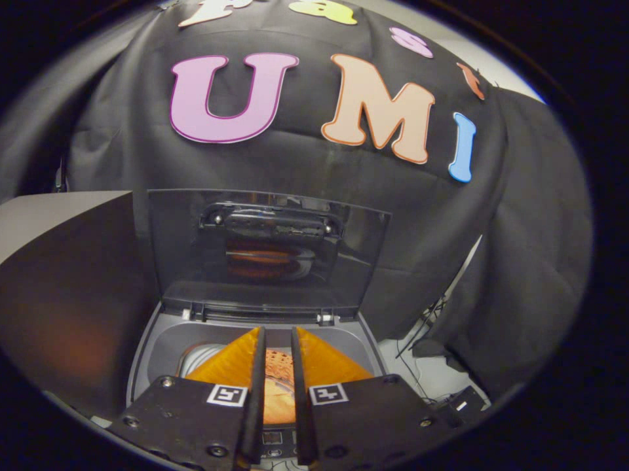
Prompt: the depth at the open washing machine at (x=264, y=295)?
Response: around 32.8 cm

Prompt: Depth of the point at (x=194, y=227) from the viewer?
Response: around 25.5 cm

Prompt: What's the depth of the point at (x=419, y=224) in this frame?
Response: around 62.1 cm

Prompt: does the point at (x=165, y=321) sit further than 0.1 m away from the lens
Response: yes

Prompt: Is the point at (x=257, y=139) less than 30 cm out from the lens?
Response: no

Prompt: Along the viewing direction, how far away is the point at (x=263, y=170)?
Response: around 46.2 cm

